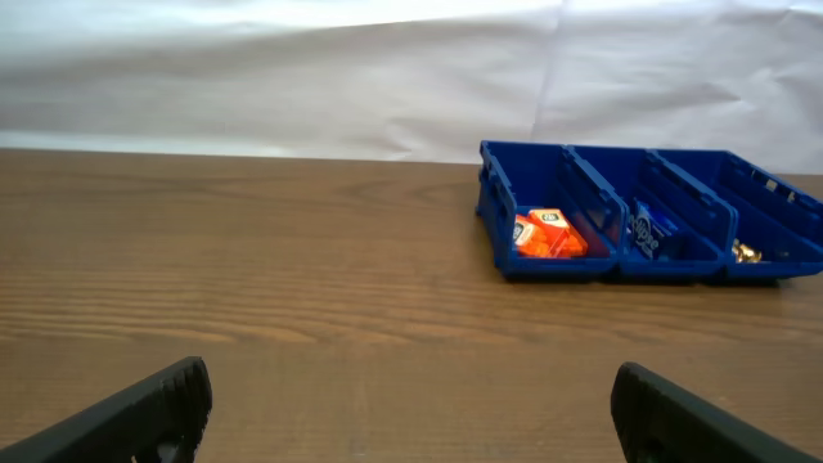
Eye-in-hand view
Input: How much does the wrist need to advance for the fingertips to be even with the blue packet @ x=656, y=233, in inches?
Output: About 11.9 in.
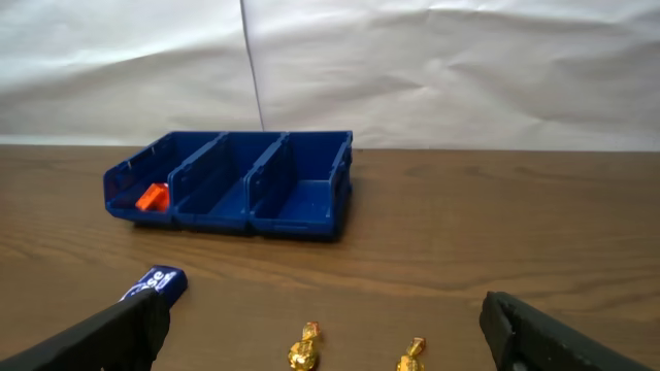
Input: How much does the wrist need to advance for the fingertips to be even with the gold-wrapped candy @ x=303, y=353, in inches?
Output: About 3.7 in.
